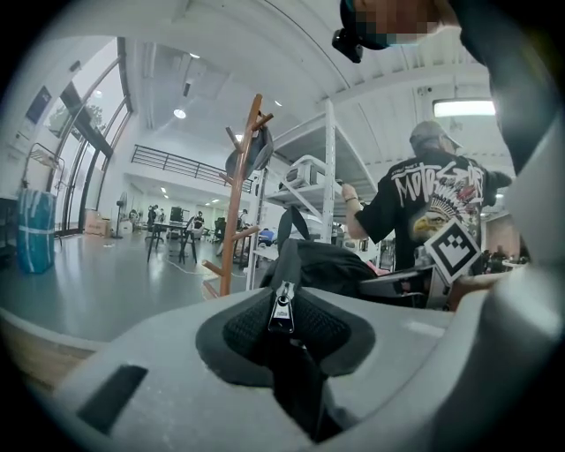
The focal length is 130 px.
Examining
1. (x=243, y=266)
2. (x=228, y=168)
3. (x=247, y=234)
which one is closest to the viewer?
(x=247, y=234)

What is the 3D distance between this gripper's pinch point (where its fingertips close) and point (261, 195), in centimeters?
95.8

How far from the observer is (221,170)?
5546 mm

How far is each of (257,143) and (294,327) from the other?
532 mm

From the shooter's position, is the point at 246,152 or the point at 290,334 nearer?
the point at 290,334

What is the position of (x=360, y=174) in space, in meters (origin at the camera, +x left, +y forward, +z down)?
(-0.780, 1.181, -0.494)

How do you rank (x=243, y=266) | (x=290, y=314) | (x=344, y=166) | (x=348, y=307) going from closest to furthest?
(x=348, y=307) → (x=290, y=314) → (x=344, y=166) → (x=243, y=266)

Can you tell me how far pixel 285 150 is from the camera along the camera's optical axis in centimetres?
105.1

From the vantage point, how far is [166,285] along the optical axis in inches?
54.59

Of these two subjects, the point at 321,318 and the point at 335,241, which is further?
the point at 335,241

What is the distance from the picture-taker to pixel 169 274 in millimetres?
1707

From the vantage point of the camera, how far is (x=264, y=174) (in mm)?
1023

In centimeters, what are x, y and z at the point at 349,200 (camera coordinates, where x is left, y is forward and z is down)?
(-32.7, 61.1, -11.2)

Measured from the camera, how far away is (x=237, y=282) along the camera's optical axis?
2.007 m

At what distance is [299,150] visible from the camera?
1022mm

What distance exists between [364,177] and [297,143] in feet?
2.669

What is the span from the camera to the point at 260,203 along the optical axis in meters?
1.005

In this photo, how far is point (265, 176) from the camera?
103.1 cm

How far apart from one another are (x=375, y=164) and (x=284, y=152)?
2.722 metres

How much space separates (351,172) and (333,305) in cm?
140.5

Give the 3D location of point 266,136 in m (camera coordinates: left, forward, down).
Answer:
(0.060, 0.431, -0.316)

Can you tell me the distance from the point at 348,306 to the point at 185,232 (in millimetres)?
3352

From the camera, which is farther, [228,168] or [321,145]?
[321,145]

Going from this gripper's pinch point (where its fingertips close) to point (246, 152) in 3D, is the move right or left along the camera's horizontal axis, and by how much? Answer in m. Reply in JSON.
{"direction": "left", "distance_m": 0.127}

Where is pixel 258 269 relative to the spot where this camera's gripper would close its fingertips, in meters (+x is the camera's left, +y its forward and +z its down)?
(0.541, 2.684, 0.954)

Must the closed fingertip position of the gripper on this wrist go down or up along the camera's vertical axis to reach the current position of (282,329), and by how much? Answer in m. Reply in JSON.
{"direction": "down", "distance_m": 0.028}

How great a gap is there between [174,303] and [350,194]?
76.33 inches
